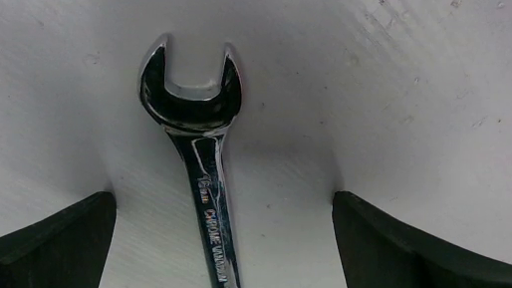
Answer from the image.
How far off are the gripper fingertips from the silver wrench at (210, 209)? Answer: roughly 6 millimeters
